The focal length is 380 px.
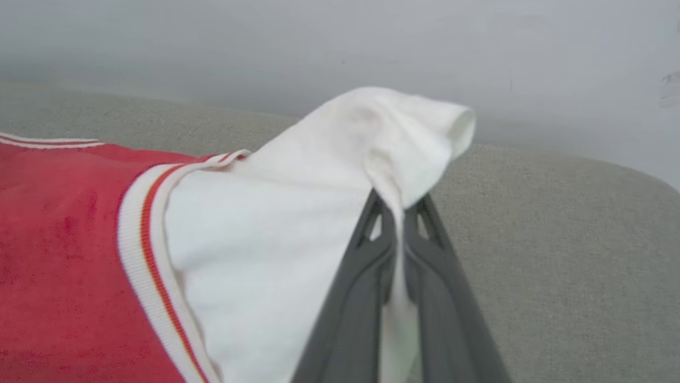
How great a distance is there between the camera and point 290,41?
0.514m

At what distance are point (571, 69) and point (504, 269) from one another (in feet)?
1.066

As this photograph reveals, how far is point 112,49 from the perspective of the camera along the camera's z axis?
0.588m

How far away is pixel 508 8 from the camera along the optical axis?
410mm

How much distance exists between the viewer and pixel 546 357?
0.262 meters

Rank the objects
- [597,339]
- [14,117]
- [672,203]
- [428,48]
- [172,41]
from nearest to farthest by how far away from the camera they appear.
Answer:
[597,339]
[672,203]
[14,117]
[428,48]
[172,41]

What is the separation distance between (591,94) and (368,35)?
32.0cm

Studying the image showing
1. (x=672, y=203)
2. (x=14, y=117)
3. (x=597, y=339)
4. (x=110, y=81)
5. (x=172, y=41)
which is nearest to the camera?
(x=597, y=339)

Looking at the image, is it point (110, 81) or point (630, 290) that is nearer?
point (630, 290)

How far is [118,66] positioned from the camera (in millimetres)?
616

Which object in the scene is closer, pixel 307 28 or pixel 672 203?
pixel 672 203

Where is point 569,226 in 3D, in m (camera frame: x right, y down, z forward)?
(0.205, 0.032, 0.313)

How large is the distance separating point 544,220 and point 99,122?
0.434 metres

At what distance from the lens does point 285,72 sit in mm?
563

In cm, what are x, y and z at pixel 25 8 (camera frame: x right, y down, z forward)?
(-43.9, -25.5, 55.0)

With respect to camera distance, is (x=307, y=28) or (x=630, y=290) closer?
(x=630, y=290)

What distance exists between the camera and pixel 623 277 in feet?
0.951

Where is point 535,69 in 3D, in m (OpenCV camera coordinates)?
(0.263, -0.165, 0.466)

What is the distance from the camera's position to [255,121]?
390 mm

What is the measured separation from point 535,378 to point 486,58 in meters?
0.387

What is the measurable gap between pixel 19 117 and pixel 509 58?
557 mm

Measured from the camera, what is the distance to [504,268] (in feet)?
0.967

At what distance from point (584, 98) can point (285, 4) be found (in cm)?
42.4
